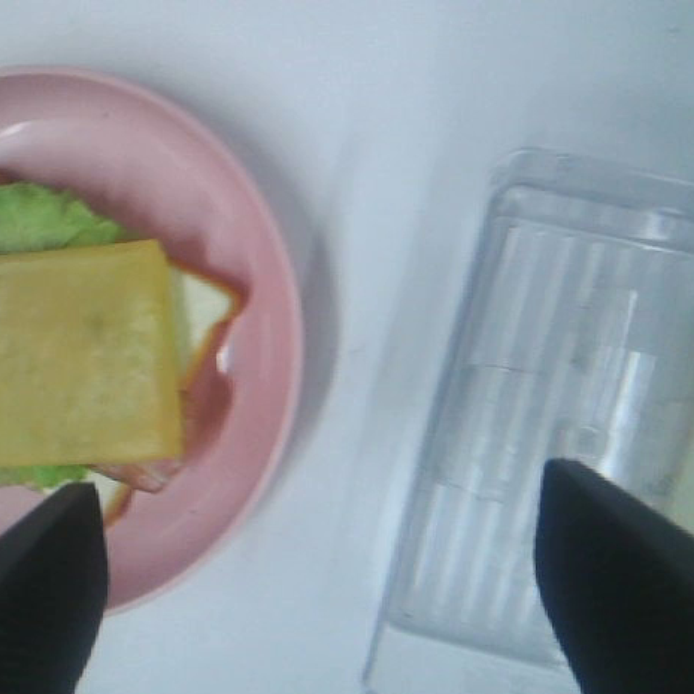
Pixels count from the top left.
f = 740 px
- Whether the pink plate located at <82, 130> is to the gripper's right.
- no
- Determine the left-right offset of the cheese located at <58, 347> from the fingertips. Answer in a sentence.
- To be in line with the cheese located at <58, 347>, the fingertips should slide 3.5 in to the left.
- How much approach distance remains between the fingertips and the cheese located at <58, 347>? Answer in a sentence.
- Measured along the approach axis, the fingertips are short of the cheese located at <58, 347> by 6.1 in.
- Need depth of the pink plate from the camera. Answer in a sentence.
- In camera coordinates, the pink plate has a depth of 11.3 in.
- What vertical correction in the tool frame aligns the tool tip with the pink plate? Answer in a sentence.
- In the wrist view, the vertical jog that puts the tool tip in line with the pink plate is 1.6 in up.
